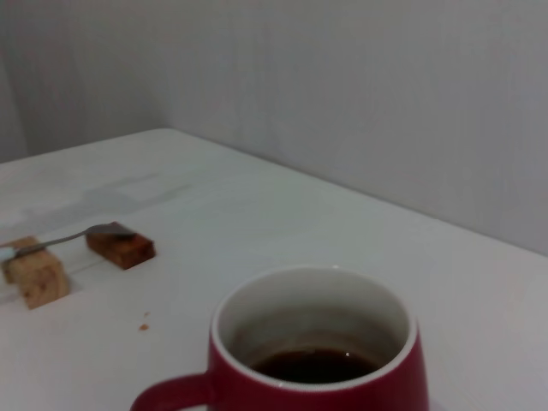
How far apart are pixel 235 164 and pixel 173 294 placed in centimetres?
26.6

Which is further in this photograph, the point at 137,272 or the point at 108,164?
the point at 108,164

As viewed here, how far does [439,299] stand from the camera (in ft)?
1.22

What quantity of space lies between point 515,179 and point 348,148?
0.534 ft

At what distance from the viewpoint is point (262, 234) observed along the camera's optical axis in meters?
0.47

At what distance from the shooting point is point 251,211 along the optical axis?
0.52 meters

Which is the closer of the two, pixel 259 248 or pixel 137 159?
pixel 259 248

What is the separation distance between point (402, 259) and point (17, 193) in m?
0.42

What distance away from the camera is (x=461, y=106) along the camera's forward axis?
0.41 m

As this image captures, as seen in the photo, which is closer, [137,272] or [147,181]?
[137,272]

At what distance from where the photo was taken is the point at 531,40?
1.180ft

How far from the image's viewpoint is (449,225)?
1.507ft

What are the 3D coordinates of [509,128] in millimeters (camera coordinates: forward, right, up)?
(389, 171, 59)

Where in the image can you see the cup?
[317, 360]

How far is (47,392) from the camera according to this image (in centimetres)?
31.2

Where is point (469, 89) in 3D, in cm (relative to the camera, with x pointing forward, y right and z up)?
(40.3, 14.6, 9.0)

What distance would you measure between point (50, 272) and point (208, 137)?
0.35 metres

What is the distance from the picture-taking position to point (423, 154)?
1.478 ft
